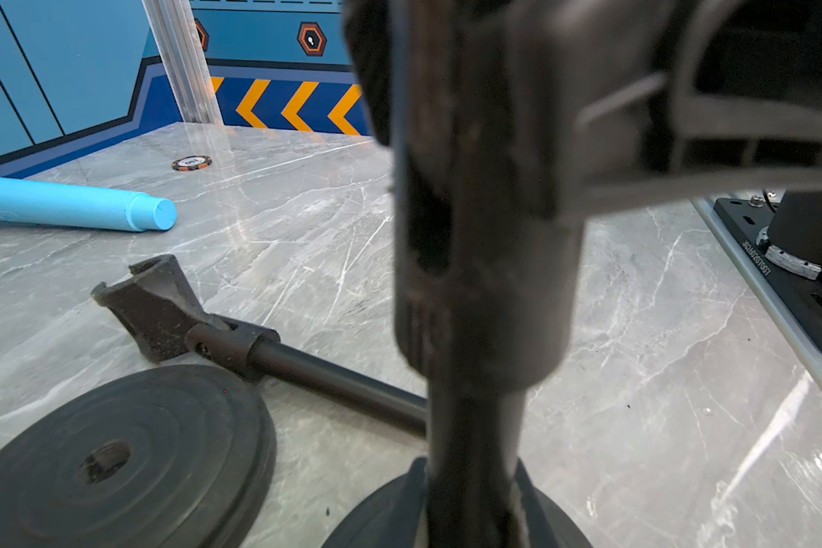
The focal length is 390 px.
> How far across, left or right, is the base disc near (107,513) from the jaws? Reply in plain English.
0.129 metres left, approximately.
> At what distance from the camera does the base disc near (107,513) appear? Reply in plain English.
It's about 0.140 metres away.
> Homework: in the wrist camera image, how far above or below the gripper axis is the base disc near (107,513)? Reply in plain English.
Go 0.052 metres down.
